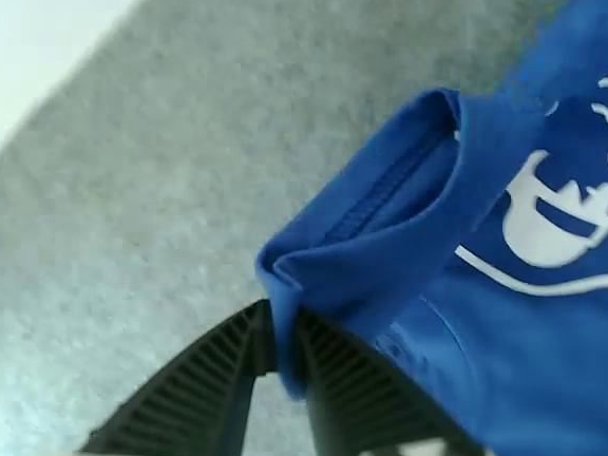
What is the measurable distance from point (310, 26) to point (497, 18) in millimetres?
100

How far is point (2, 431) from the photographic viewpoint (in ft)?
1.085

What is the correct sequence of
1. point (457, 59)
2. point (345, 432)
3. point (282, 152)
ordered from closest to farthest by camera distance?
point (345, 432), point (457, 59), point (282, 152)

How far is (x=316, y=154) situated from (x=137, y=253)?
0.131 metres

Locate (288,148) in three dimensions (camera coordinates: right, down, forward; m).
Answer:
(-0.009, -0.046, 0.277)

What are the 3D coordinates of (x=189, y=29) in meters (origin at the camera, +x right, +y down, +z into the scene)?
(-0.071, -0.123, 0.298)

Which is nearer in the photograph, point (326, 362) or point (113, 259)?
point (326, 362)

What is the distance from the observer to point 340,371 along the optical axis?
10.2 centimetres

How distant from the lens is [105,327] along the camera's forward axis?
30.9 centimetres

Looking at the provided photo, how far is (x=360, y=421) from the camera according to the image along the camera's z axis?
8.7cm

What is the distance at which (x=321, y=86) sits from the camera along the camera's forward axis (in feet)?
0.894

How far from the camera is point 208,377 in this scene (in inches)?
3.88

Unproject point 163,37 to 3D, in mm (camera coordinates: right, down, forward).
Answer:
(-89, -120, 304)

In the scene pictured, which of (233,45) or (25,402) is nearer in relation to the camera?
(233,45)

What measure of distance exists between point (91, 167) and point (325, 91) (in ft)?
0.535

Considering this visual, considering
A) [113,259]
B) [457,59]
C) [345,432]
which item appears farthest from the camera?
[113,259]

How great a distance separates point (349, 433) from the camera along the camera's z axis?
0.085 meters

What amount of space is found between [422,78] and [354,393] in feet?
0.669

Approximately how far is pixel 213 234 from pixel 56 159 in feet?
0.420

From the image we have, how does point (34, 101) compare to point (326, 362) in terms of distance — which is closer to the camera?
point (326, 362)

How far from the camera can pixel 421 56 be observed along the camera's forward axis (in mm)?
257

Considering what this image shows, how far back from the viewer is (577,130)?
218 millimetres

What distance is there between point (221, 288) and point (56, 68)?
18.6cm
